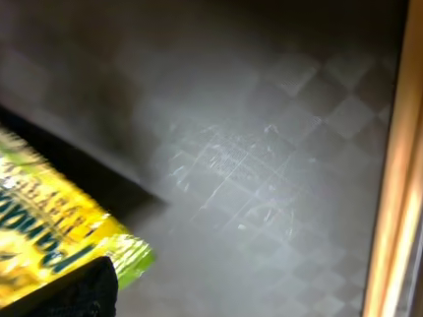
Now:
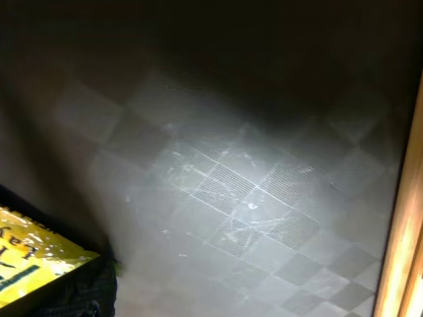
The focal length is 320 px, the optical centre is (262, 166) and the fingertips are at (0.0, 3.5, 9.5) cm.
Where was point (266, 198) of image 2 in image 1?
[282, 183]
